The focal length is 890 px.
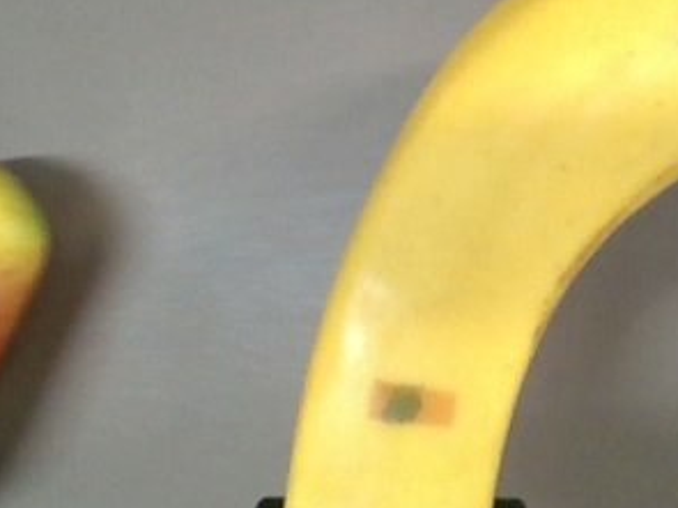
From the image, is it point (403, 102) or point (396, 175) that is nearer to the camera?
point (396, 175)

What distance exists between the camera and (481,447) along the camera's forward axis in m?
0.125

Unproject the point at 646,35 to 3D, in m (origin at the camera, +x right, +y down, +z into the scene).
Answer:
(0.041, -0.029, 0.114)

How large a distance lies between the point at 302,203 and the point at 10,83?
92 mm

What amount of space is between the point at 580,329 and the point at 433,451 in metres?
0.105

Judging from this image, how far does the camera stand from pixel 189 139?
0.244 m

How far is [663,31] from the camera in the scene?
114 millimetres

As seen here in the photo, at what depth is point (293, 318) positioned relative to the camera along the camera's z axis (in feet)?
0.774

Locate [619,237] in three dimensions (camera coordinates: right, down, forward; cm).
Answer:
(6.9, -0.4, 21.3)

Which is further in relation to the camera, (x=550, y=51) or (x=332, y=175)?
(x=332, y=175)

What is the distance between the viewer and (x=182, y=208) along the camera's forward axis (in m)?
0.244

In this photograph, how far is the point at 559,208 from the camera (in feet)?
0.387

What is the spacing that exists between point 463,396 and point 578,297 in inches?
4.08

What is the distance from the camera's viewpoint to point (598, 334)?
0.215 metres

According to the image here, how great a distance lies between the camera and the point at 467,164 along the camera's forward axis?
119 mm

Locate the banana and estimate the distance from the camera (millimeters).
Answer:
(504,256), 119 millimeters

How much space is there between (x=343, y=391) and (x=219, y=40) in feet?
0.467

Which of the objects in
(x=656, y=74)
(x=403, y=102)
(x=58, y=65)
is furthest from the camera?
(x=58, y=65)
